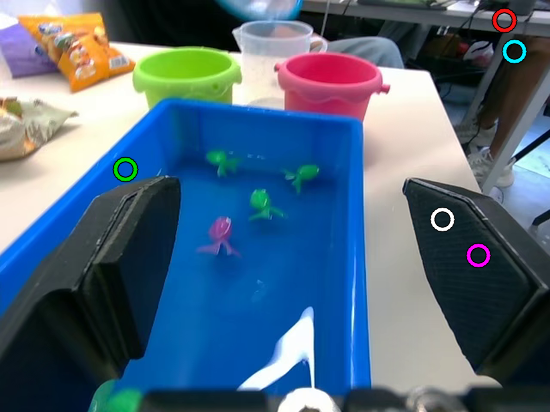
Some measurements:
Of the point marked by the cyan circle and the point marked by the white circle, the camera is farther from the point marked by the cyan circle.
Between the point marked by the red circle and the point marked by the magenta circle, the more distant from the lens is the point marked by the red circle.
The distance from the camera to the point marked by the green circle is 26.2 cm.
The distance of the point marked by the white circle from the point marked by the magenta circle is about 1.5 cm.
